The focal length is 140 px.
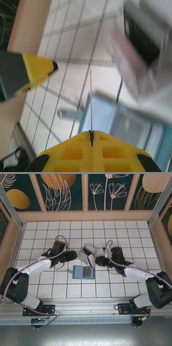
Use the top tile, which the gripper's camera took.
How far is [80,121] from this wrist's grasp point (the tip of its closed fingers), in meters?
0.19

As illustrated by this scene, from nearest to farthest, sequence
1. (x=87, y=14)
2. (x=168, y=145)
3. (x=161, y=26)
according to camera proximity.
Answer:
(x=161, y=26) → (x=168, y=145) → (x=87, y=14)

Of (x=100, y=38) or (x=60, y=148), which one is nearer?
(x=60, y=148)

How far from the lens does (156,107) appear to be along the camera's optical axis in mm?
179

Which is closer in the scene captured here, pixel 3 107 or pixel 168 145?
pixel 168 145

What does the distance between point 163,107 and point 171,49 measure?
0.247 feet

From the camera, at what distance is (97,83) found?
278mm

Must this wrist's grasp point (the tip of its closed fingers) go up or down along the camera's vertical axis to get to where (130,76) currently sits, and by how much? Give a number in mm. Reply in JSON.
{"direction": "up", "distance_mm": 46}

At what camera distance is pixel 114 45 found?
0.621 feet

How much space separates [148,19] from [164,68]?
5.2 cm

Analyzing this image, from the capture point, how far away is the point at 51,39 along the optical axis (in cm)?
53.4

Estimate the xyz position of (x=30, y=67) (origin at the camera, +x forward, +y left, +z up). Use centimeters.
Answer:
(17.1, 6.7, 2.2)

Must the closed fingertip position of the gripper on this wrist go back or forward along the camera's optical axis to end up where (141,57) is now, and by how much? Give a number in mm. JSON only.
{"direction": "forward", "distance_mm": 61}

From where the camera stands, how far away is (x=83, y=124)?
27.0 centimetres

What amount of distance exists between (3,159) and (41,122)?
0.16 m

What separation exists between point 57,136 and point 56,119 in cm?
4.4

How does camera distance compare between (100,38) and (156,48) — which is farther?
(100,38)

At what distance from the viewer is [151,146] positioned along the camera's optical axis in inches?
6.67

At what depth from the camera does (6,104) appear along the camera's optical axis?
2.221 feet

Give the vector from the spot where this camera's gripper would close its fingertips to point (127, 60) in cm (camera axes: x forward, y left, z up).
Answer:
(7.1, -4.5, 6.6)

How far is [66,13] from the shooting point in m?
0.47

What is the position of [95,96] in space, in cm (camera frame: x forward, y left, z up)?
(27.0, -1.8, -2.0)

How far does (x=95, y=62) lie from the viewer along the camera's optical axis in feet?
0.97

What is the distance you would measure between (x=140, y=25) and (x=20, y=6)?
0.67 metres

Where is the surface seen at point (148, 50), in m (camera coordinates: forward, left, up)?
(0.142, -0.064, 0.036)

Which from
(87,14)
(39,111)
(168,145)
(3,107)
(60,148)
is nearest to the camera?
(60,148)

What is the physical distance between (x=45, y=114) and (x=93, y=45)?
265 mm
